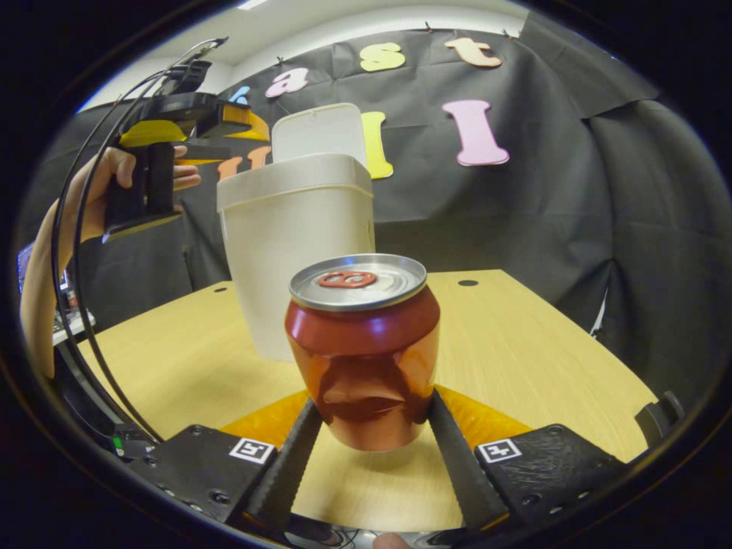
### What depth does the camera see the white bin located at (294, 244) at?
The camera is 28.4 centimetres from the white bin located at (294, 244).

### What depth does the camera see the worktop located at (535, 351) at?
The camera is 25.9 centimetres from the worktop located at (535, 351).

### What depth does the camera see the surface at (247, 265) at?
The camera is 30.2 centimetres from the surface at (247, 265).

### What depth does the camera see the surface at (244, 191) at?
The camera is 27.1 centimetres from the surface at (244, 191).

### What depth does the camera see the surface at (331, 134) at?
The camera is 39.2 centimetres from the surface at (331, 134).

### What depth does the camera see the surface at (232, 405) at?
The camera is 22.3 centimetres from the surface at (232, 405).

